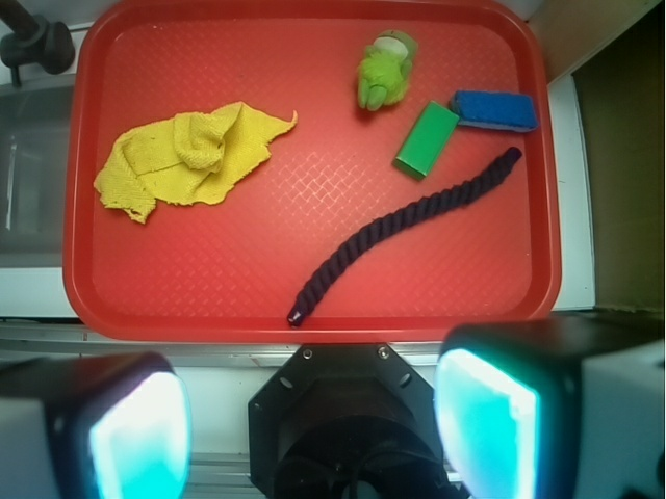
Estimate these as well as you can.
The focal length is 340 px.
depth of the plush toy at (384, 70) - 0.263 metres
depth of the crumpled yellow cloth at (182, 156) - 0.255 metres
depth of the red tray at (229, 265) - 0.279 metres
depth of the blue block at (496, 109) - 0.275 metres
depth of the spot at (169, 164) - 0.278 metres
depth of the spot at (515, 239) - 0.288 metres
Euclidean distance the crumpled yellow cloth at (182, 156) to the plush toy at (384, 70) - 0.169 metres
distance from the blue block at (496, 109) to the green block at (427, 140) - 0.066 metres
